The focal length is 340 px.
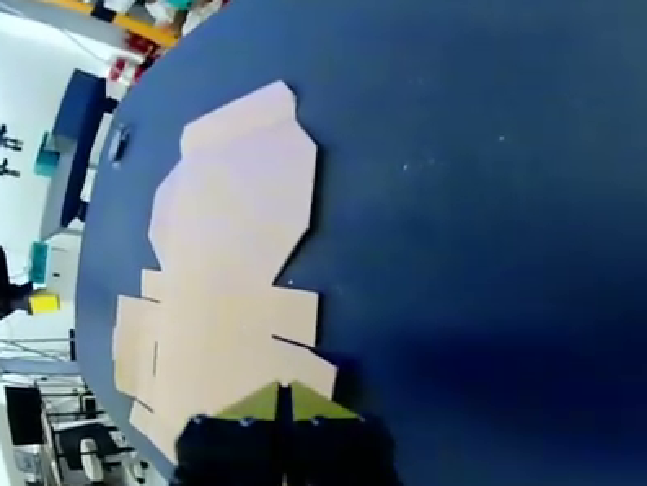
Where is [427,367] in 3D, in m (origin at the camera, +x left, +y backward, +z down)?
(-0.059, -0.173, 0.067)

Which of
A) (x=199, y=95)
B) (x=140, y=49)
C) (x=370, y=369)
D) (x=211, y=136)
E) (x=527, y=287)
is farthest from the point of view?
(x=140, y=49)

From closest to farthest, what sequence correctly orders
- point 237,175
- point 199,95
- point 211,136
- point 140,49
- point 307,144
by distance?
point 307,144 → point 237,175 → point 211,136 → point 199,95 → point 140,49

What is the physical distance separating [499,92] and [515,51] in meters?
0.035

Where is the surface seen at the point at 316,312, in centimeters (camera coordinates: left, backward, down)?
(0.4, -22.4, 4.6)

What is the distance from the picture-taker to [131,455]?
1.917m

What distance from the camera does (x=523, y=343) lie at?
0.474ft

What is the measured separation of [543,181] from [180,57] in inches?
22.38

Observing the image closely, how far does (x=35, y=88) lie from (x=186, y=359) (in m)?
3.477

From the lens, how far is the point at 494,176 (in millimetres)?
169

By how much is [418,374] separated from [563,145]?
0.148m

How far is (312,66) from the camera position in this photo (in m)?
0.274

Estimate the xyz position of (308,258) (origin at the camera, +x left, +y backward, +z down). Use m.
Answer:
(0.010, -0.240, 0.011)

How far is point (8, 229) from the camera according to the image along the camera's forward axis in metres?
2.007

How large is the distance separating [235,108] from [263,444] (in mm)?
326

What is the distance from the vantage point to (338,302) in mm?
218

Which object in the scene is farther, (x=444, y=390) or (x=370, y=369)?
(x=370, y=369)

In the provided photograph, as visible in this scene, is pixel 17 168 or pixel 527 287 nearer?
pixel 527 287

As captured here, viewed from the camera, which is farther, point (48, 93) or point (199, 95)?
point (48, 93)

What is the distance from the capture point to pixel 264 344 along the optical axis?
0.248 m

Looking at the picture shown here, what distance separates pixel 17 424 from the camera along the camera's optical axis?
108.7 cm

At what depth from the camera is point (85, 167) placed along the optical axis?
1.135 meters

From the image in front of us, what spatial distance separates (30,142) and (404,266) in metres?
3.414
